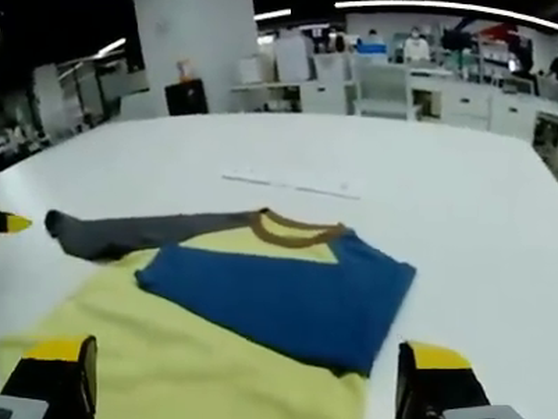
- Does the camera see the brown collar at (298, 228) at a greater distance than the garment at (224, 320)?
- Yes.
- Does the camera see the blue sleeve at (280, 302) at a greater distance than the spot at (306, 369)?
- Yes.
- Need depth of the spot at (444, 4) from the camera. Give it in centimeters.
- 436.4 centimeters.
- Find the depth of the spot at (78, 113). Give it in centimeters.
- 433.8 centimeters.
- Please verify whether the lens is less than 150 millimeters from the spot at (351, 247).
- No.
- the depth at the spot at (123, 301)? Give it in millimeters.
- 300 millimeters.
